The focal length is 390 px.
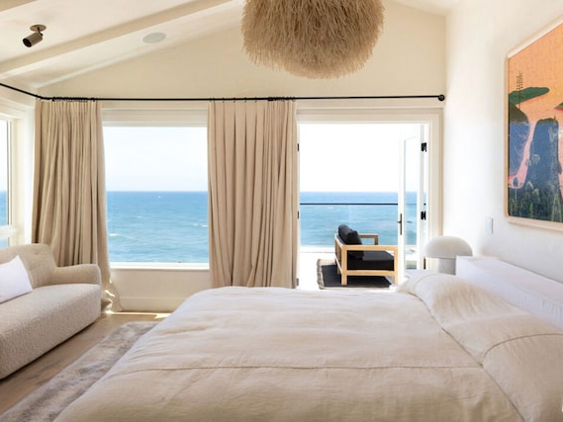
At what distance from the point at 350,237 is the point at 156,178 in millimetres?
2571

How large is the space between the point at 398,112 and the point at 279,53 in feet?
7.42

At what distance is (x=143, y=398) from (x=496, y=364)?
115cm

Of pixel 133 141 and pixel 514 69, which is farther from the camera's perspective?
pixel 133 141

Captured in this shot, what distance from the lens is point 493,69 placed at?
2632 mm

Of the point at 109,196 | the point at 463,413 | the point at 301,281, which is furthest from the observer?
the point at 301,281

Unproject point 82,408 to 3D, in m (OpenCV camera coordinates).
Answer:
(-0.61, 0.61, 1.22)

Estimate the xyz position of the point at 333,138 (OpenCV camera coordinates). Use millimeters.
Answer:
(1627, -2232, 12024)

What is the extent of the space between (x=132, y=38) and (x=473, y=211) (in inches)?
129

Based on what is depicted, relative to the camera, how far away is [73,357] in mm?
2959

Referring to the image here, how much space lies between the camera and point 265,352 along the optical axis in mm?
1511

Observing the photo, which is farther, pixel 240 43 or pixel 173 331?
pixel 240 43

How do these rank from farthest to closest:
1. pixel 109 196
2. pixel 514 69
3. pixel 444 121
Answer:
pixel 109 196 > pixel 444 121 > pixel 514 69

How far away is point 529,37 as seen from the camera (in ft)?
6.95

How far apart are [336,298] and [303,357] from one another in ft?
2.80

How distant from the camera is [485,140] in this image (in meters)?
2.75

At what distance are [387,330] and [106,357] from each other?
219cm

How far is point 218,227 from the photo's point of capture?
384 cm

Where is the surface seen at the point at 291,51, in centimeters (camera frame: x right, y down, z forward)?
(5, -77, 188)

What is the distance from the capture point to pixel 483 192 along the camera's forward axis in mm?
2796

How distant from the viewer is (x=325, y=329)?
1.76 m

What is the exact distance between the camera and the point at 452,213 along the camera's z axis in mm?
3504

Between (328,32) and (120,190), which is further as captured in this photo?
(120,190)
